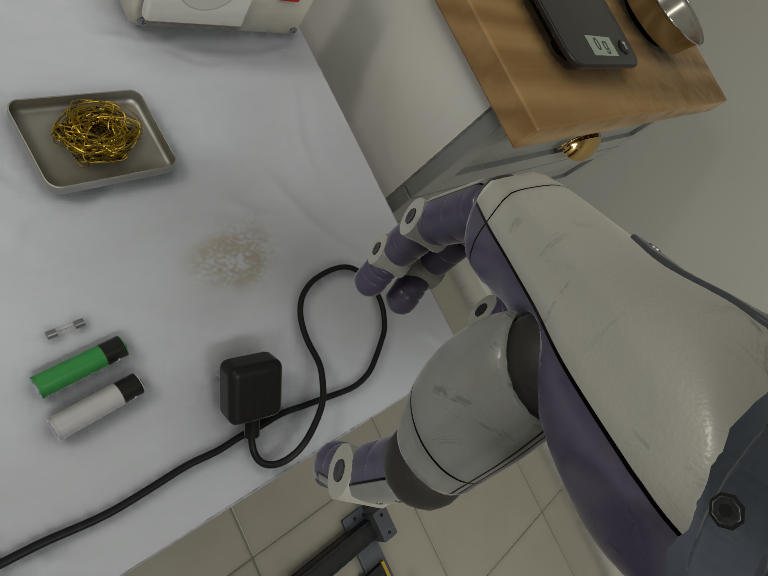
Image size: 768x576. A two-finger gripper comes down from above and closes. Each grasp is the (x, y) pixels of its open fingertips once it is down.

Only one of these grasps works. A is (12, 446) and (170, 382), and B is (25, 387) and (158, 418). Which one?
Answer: A

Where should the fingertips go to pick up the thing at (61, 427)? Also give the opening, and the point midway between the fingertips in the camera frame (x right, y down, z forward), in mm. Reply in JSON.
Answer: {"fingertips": [[25, 439], [156, 375]], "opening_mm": 72, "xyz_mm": [-167, 68, 284]}

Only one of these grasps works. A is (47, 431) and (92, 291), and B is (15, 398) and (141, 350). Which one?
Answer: B

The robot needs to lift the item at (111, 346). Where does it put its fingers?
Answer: [[3, 401], [144, 338]]

